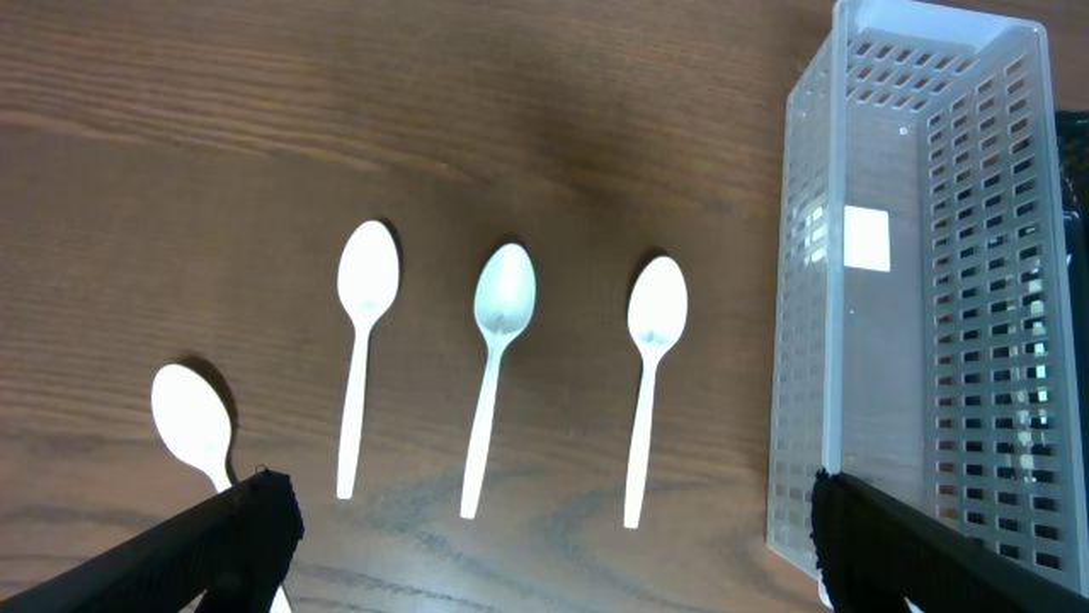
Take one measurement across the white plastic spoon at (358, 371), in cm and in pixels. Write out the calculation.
True size ≈ 16.8 cm
Edges: (346, 498), (374, 222)
Apparent size = √((374 − 346)² + (498 − 222)²) = 277 px
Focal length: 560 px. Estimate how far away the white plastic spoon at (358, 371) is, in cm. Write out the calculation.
Distance from the camera = focal length × true size / apparent size = 560 × 16.8 / 277 = 34.0 cm
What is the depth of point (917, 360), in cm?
36.6
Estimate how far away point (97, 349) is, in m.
0.334
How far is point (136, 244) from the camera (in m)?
0.349
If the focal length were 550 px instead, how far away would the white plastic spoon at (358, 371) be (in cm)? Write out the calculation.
Distance from the camera = focal length × true size / apparent size = 550 × 16.8 / 277 = 33.4 cm
